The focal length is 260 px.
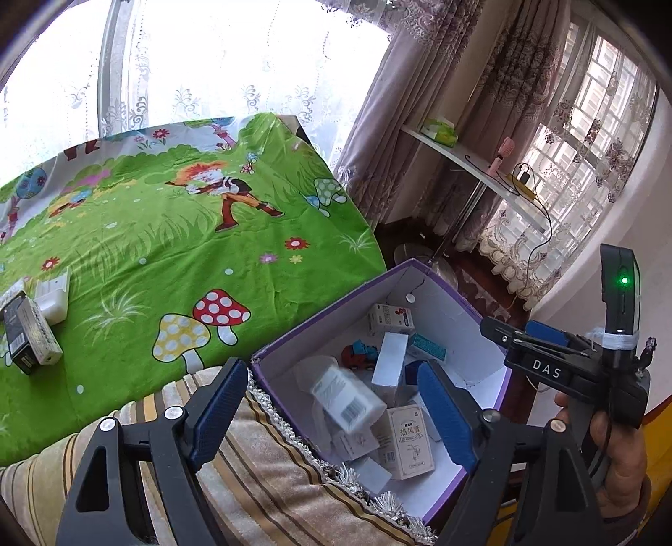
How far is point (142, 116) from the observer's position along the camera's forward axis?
0.42 m

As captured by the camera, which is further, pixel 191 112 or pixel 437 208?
pixel 437 208

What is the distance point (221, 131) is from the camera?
0.53 metres

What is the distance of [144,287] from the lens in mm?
245

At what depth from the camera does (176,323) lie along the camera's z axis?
23.2 centimetres

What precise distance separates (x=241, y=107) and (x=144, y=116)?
0.30 metres

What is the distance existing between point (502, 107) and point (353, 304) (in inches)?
57.28

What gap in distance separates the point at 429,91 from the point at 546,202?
93.8 centimetres

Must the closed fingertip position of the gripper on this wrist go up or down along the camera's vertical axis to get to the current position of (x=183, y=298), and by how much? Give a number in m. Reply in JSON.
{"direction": "up", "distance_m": 0.026}

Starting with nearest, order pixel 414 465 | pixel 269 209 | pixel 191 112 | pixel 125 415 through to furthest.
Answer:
pixel 125 415
pixel 414 465
pixel 269 209
pixel 191 112

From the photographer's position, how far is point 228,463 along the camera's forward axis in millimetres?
116

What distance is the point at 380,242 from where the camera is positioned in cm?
146.0

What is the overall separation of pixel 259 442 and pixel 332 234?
30.4 cm

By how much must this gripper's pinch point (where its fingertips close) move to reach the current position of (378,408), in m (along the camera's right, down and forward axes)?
(0.049, 0.086, 0.115)

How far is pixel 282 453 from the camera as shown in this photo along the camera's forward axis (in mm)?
142

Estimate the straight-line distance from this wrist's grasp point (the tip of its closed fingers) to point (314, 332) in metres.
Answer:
0.18

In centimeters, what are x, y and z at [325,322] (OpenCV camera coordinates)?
(-0.7, 3.8, 31.0)

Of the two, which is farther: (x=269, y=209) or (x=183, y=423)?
(x=269, y=209)

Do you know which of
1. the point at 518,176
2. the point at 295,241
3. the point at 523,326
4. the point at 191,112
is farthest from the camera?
the point at 523,326

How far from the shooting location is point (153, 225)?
309 mm

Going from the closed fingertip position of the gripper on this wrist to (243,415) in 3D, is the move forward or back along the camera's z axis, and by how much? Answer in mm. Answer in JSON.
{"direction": "forward", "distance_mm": 33}

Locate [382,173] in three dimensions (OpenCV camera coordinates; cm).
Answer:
(21.9, -50.1, 101.9)

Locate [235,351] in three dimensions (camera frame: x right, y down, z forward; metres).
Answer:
(-0.094, 0.060, 0.238)

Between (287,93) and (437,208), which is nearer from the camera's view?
(287,93)

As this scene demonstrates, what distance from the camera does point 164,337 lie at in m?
0.22

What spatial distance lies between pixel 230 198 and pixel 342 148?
777 mm

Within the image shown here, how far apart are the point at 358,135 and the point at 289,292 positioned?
852 millimetres
